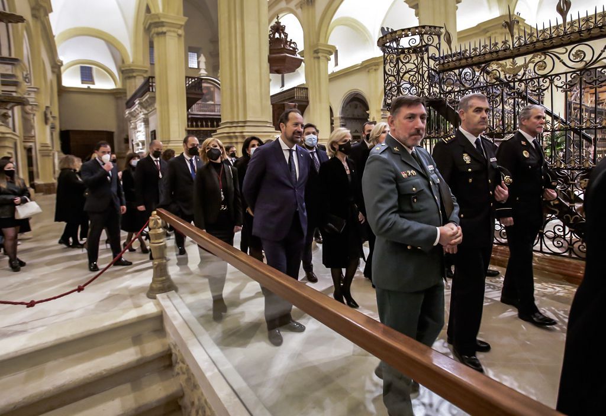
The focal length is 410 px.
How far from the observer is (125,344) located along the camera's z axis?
3633mm

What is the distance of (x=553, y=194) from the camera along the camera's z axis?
11.1 ft

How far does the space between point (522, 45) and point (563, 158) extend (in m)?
3.29

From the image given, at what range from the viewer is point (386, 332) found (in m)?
1.31

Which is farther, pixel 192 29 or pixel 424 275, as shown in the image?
pixel 192 29

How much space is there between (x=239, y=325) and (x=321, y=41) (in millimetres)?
16134

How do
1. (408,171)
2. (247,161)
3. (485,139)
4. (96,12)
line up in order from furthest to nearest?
(96,12) → (247,161) → (485,139) → (408,171)

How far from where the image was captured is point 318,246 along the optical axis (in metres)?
6.11

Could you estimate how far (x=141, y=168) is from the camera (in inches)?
223

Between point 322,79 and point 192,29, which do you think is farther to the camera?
point 192,29

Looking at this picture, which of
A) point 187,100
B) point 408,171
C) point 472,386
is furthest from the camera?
point 187,100

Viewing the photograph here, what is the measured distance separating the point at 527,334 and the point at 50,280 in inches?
195

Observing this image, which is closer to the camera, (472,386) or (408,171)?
(472,386)

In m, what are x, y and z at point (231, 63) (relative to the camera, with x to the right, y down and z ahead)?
(-1.28, -2.59, 7.25)

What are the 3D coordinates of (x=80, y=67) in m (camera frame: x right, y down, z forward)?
(-15.33, -9.70, 27.95)

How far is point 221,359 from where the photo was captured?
9.12ft

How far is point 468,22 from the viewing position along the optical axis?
15.2 m

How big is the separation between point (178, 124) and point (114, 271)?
7748 millimetres

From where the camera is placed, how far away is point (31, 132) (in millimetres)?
12328

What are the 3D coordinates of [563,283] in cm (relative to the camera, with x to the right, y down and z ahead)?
(264, 77, 411)

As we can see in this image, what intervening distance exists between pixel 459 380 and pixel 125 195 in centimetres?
616

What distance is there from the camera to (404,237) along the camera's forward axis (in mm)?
1908

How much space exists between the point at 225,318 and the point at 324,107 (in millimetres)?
14380
